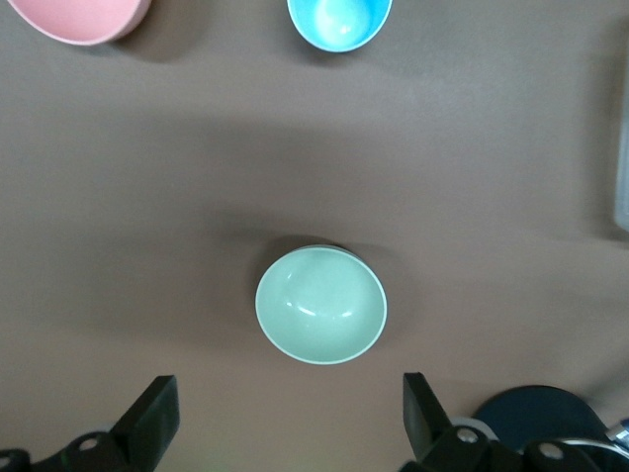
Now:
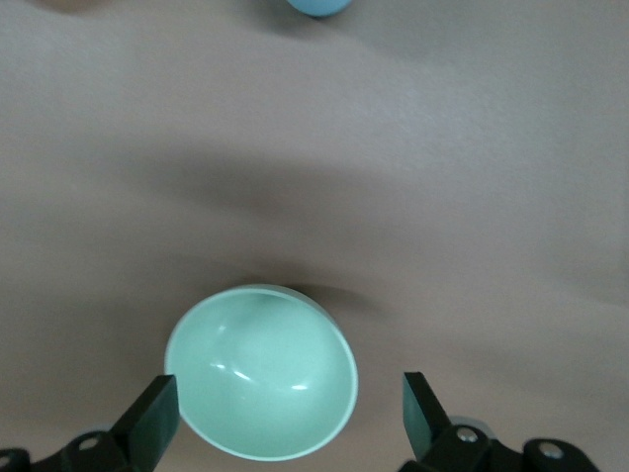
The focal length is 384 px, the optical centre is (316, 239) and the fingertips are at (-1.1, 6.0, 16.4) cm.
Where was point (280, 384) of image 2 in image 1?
[331, 314]
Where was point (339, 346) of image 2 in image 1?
[373, 284]
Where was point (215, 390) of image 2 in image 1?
[288, 321]
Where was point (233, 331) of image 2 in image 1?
[297, 280]
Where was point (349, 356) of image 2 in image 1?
[381, 288]
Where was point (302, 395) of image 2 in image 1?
[347, 320]
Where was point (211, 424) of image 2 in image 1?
[287, 343]
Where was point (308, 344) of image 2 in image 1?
[350, 285]
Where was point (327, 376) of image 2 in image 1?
[365, 306]
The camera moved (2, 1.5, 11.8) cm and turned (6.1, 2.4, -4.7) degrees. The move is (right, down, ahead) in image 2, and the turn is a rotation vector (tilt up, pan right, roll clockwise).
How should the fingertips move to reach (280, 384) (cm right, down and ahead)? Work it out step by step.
Same point in image 1: (331, 314)
Lens distortion: small
Without the rotation = (331, 314) rotated by (-6.1, -2.4, 4.7) degrees = (307, 358)
Shift in x = 307 - 280 = 27 px
Pixels from centre = 307 - 316 = -9 px
Depth = (focal length × move right - pixels from centre × move ahead) / shift = (384 × 2 - (-9) × 11.8) / 27 = (768 - (-106.2)) / 27 = 874.2 / 27 = 32.4 cm
Right of the camera = (x - centre x) × depth / focal length = (280 - 316) × 32.4 / 384 = -3.0 cm
Down from the camera = (y - centre y) × depth / focal length = (384 - 239) × 32.4 / 384 = 12.2 cm
Offset = (right, down, depth) - fingertips = (-3.0, 12.2, 32.4) - (-1.1, 6.0, 16.4) = (-1.9, 6.2, 16.0) cm
If I closed now, would that point be between the fingertips? no
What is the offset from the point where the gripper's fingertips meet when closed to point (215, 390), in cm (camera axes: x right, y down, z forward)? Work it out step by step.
Same point in image 1: (288, 321)
Lens distortion: small
Without the rotation = (288, 321) rotated by (-6.1, -2.4, 4.7) degrees = (262, 362)
Shift in x = 262 - 215 = 47 px
Pixels from centre = 262 - 316 = -54 px
Depth = (focal length × move right - pixels from centre × move ahead) / shift = (384 × 2 - (-54) × 11.8) / 47 = (768 - (-637.2)) / 47 = 1405.2 / 47 = 29.9 cm
Right of the camera ≈ -8.0 cm
Down from the camera ≈ 11.8 cm
Offset = (right, down, depth) - fingertips = (-8.0, 11.8, 29.9) - (-1.1, 6.0, 16.4) = (-6.9, 5.8, 13.5) cm
If I closed now, would that point be between the fingertips? no
